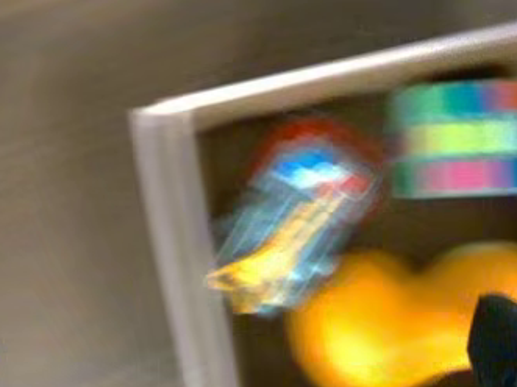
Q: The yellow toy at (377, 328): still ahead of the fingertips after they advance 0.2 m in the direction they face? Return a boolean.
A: False
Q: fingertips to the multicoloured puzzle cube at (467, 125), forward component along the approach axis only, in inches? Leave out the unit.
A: 6.4
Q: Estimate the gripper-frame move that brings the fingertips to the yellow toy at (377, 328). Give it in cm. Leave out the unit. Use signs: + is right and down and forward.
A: 6.7, 10.7, 10.2
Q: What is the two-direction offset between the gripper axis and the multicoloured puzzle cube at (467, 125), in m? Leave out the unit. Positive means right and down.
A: 0.117, 0.030
